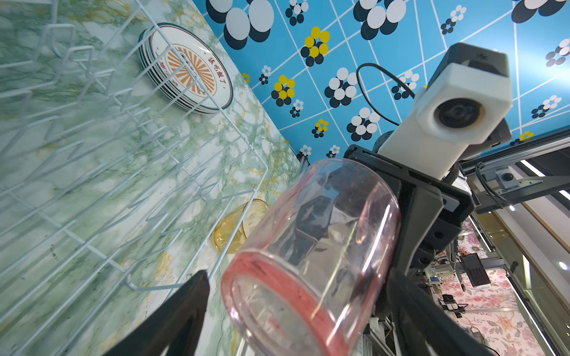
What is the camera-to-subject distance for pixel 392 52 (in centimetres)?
57.0

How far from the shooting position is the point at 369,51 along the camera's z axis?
581 millimetres

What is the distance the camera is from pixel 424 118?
12.3 centimetres

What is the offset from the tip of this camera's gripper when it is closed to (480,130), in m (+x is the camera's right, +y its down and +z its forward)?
(0.105, -0.069, 0.020)

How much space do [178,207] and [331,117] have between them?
1.752 feet

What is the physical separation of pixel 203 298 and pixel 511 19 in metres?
0.79

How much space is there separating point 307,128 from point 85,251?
619 millimetres

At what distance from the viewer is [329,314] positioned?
76 millimetres

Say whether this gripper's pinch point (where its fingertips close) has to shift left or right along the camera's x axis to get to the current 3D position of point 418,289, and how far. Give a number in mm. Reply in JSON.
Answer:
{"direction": "right", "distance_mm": 49}

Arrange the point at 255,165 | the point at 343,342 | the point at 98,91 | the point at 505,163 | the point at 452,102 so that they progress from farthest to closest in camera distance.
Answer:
the point at 505,163 > the point at 255,165 > the point at 98,91 > the point at 452,102 > the point at 343,342

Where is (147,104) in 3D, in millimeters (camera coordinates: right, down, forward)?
(-260, -97, 344)

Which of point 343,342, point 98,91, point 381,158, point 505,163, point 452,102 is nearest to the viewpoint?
point 343,342

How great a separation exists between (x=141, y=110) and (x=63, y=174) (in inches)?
5.51

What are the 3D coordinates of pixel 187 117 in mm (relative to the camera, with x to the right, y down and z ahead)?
(-224, -91, 405)

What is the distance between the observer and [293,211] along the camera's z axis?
105 mm

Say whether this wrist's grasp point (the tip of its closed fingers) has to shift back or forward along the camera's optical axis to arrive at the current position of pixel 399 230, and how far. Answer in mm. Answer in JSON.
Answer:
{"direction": "forward", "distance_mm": 31}

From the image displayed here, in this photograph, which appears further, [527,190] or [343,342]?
[527,190]

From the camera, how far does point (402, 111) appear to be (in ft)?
2.12

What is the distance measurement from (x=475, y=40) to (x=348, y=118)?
36.9cm

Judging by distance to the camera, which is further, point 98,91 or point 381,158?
point 98,91

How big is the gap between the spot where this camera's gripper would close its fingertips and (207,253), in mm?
304

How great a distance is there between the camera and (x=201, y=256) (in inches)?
13.00

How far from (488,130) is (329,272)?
114 mm

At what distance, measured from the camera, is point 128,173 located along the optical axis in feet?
0.94

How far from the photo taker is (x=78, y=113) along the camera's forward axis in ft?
0.86

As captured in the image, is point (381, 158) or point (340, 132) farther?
point (340, 132)

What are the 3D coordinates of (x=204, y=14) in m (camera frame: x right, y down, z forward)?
(-0.289, -0.432, 0.612)
